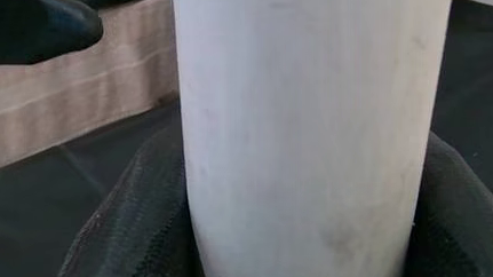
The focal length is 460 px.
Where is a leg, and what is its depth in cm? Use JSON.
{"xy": [315, 46], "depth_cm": 5.2}
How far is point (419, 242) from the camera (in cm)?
6.6
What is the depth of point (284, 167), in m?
0.055
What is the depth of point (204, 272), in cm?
6.6
